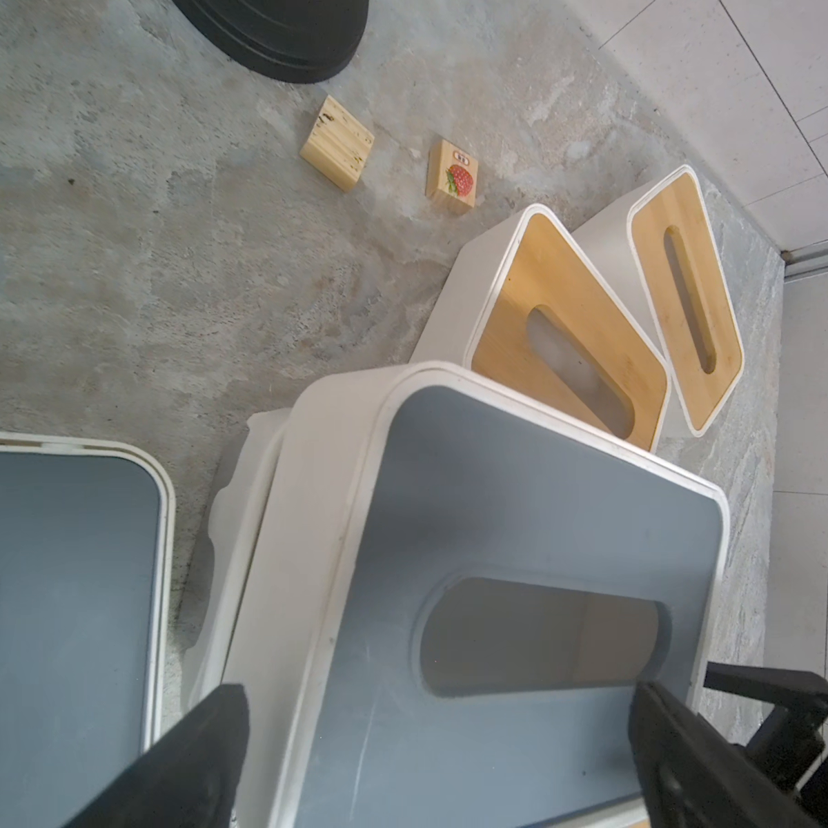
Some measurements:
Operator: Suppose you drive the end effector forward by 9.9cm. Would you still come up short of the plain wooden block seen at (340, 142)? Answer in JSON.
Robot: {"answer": true}
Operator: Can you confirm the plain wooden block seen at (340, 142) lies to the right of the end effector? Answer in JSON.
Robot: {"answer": false}
